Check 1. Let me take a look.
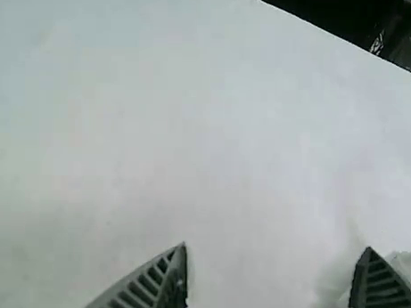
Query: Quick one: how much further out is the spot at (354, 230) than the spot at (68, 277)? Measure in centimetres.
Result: 5.1
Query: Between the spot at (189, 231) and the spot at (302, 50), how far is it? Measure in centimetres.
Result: 16.0
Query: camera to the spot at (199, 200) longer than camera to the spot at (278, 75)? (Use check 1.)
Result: nope
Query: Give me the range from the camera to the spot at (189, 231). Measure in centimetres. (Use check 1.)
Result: 20.3
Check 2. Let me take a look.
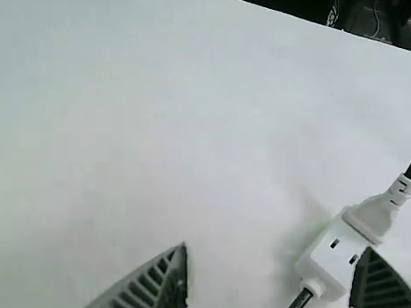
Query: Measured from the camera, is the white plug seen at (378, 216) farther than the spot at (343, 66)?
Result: nope
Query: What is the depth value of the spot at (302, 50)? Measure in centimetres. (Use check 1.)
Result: 28.8
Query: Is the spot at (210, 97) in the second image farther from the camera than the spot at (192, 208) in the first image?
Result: yep
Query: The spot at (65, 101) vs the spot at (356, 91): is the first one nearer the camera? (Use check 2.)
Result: yep
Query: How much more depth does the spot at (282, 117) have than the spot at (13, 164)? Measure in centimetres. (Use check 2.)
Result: 5.0
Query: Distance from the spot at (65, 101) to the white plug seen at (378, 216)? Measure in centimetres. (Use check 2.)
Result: 17.3
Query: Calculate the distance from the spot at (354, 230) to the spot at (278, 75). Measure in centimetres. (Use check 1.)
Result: 11.0
